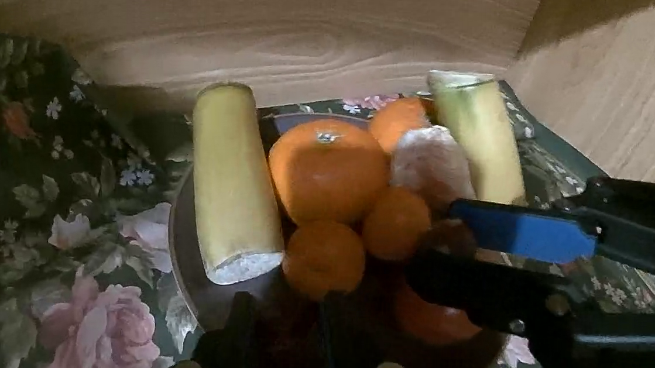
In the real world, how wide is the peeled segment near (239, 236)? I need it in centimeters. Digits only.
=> 3.5
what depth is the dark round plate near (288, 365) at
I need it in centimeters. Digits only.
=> 13.2
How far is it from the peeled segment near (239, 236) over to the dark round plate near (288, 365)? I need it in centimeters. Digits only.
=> 5.5
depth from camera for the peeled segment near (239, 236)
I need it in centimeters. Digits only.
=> 14.2
